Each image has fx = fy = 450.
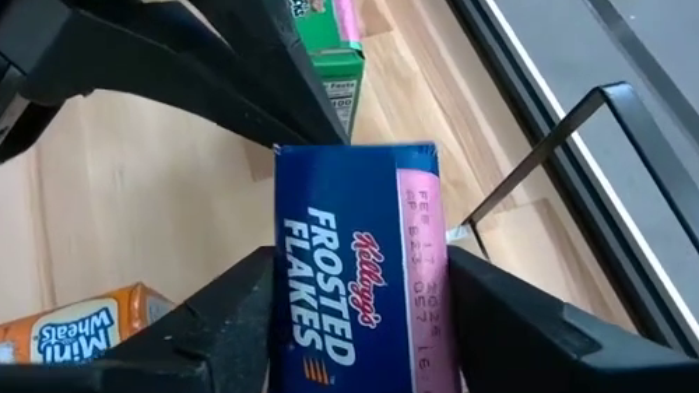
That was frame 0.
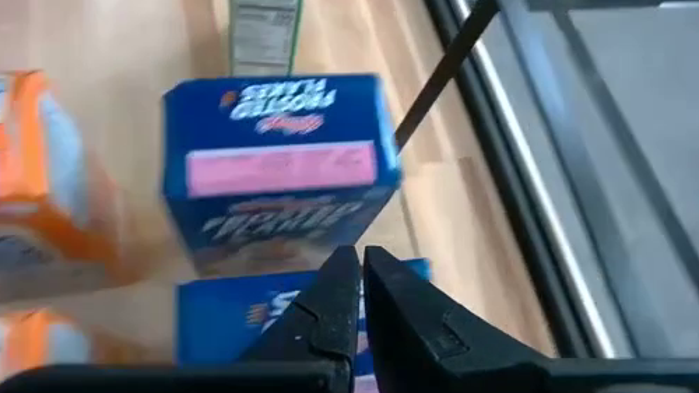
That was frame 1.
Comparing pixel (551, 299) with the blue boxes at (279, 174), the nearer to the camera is the blue boxes at (279, 174).
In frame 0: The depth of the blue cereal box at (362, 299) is 9.2 cm.
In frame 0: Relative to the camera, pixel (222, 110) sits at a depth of 12.1 cm.
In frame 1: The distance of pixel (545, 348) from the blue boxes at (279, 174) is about 25.5 cm.
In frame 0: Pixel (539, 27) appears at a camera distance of 158.7 cm.
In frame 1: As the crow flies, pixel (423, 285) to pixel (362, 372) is 4.4 cm.
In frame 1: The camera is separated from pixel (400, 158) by 34.2 cm.
